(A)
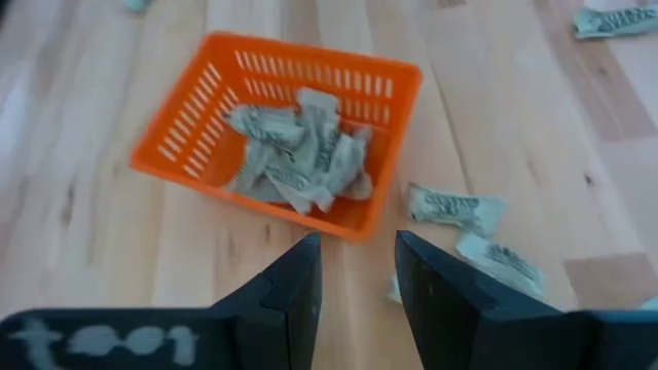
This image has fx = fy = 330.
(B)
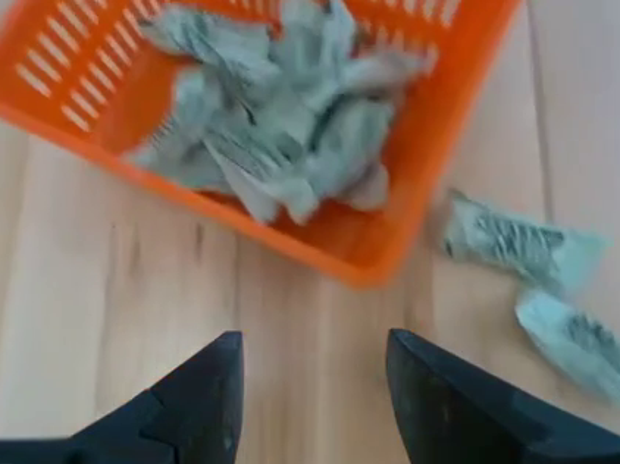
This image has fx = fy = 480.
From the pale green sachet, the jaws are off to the left as seen in the photo.
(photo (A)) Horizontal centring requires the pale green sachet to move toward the left.
